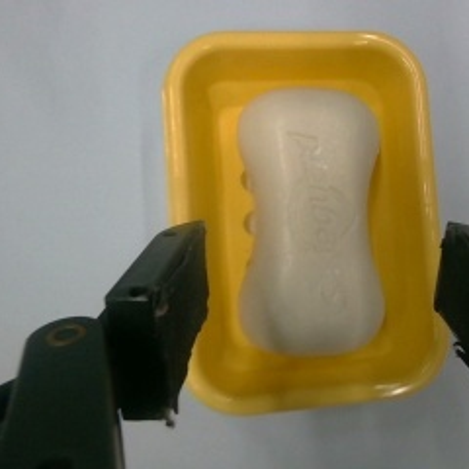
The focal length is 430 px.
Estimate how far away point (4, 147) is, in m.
0.17
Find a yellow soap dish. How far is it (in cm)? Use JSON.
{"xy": [231, 65], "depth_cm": 15.2}
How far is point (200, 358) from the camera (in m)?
0.14
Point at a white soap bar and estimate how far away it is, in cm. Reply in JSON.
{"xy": [307, 135], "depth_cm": 13.9}
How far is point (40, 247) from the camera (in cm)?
16.8
